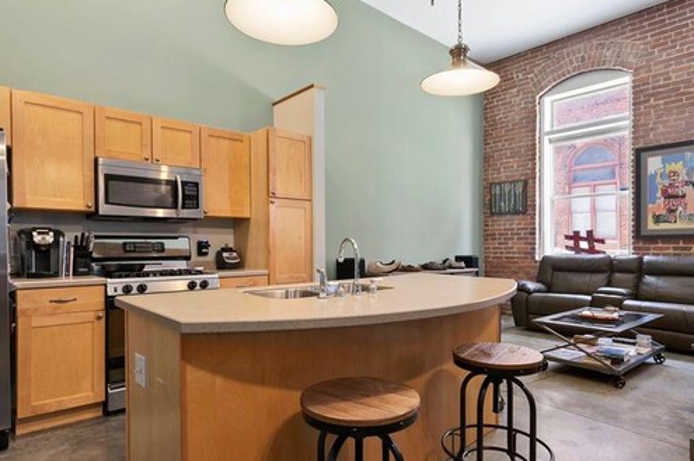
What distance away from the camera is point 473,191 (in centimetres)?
693

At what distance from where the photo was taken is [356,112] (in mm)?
5302

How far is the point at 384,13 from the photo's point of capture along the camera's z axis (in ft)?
18.4

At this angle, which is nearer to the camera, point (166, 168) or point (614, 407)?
point (614, 407)

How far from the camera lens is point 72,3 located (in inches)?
135

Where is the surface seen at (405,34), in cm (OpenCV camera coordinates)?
(80, -262, 590)

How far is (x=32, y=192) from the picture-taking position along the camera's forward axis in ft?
9.72

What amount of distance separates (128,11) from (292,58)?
1624 mm

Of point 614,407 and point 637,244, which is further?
point 637,244

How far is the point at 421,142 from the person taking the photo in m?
6.11

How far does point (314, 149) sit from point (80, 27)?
204 centimetres

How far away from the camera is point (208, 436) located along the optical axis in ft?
4.63

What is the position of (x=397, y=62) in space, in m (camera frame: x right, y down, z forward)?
(0.67, -2.21, 5.78)

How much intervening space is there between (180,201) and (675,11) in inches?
236

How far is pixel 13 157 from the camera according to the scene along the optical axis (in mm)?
2882

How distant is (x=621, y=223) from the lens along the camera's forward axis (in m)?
5.61

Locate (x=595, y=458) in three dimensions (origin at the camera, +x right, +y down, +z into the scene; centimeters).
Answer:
(133, 123, 223)

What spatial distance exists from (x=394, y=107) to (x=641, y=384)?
162 inches

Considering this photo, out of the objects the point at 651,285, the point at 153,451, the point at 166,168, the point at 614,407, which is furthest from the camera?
the point at 651,285

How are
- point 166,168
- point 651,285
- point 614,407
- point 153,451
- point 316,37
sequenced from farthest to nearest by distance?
point 651,285 > point 166,168 > point 614,407 > point 316,37 > point 153,451

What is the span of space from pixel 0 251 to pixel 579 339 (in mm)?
4400

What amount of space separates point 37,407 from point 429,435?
7.79ft

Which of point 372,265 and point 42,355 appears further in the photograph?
point 372,265
